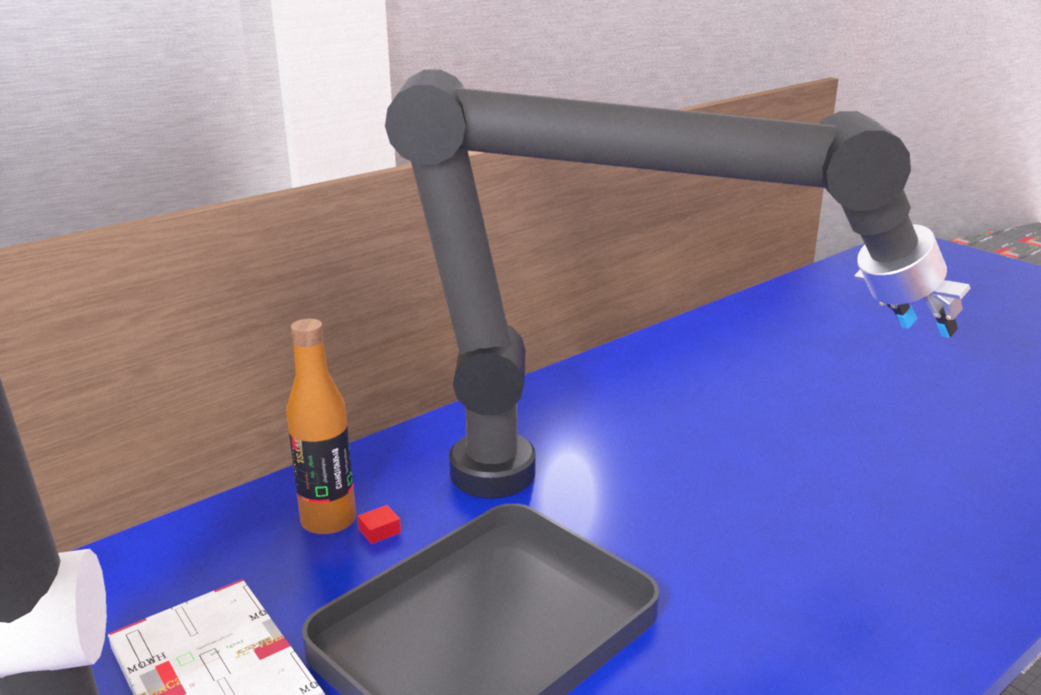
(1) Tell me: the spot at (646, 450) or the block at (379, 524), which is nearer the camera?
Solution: the block at (379, 524)
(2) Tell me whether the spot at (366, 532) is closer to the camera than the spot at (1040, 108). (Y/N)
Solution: Y
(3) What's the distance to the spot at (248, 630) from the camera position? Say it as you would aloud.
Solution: eighty-six centimetres
